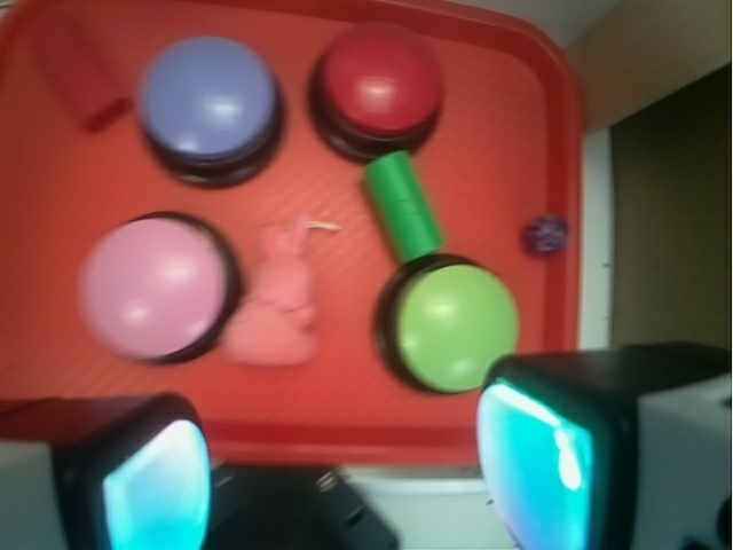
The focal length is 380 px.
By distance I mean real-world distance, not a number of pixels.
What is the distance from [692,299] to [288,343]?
235mm

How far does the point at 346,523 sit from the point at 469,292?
0.494 ft

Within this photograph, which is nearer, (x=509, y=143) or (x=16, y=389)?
(x=16, y=389)

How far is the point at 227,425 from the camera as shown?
0.216 metres

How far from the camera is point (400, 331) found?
20.6 centimetres

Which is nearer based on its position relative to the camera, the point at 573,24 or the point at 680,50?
the point at 680,50

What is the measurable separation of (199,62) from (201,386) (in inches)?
7.04

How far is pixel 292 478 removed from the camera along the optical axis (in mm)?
214

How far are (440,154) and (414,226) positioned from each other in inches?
2.65

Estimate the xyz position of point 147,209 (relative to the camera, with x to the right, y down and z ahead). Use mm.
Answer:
(-117, -41, 215)

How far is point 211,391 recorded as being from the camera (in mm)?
216

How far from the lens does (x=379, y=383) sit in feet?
0.762

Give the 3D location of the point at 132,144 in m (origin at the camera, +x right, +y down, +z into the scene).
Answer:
(-0.127, -0.080, 0.216)

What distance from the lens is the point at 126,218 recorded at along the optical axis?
214mm

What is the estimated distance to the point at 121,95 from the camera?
0.689ft

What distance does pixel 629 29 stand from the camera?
20.2 cm

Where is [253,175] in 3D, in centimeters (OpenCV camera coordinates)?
(-5.6, -6.2, 22.3)

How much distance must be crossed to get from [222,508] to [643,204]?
12.86 inches

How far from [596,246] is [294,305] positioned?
221 mm

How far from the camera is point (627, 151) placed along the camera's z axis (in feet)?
0.837

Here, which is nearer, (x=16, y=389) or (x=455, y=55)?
(x=16, y=389)
